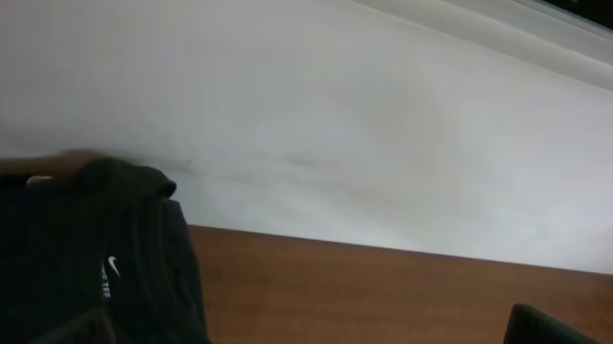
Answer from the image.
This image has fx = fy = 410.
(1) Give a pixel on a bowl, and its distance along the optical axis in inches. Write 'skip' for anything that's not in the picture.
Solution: skip
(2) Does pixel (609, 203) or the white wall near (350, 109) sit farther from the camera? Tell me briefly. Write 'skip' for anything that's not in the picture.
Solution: That would be pixel (609, 203).
